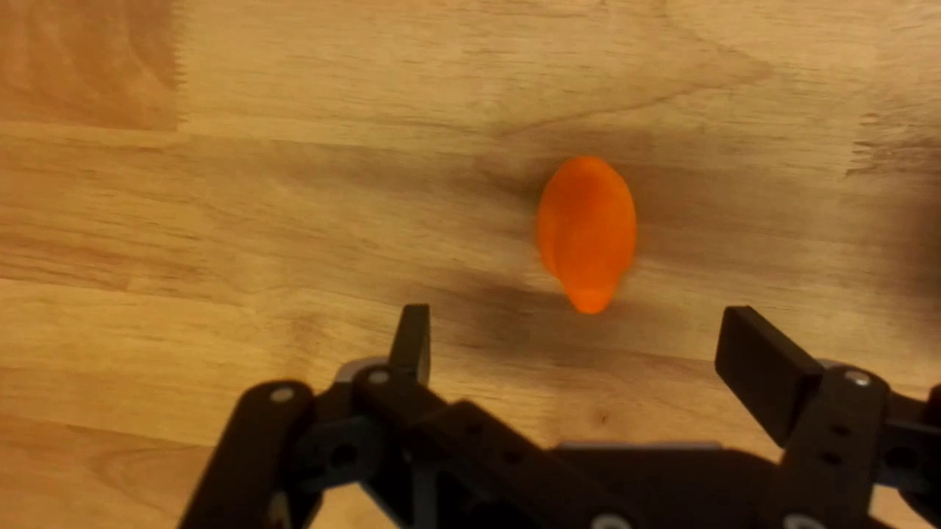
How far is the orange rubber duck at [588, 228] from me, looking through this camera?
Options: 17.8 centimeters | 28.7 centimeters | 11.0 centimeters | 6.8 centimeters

17.8 centimeters

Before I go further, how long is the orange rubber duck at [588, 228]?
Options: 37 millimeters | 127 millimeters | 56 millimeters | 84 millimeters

56 millimeters

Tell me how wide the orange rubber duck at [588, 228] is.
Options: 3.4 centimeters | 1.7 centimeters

3.4 centimeters

